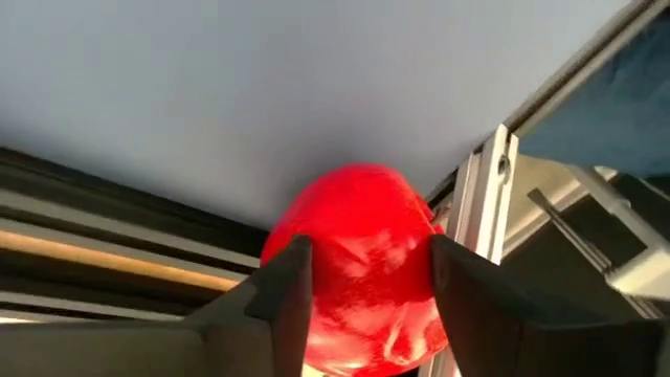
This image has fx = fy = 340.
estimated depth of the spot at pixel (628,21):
0.135 m
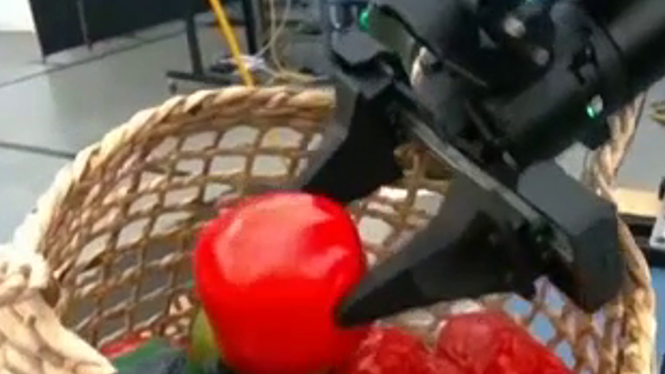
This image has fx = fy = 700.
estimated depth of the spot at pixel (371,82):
0.329 m
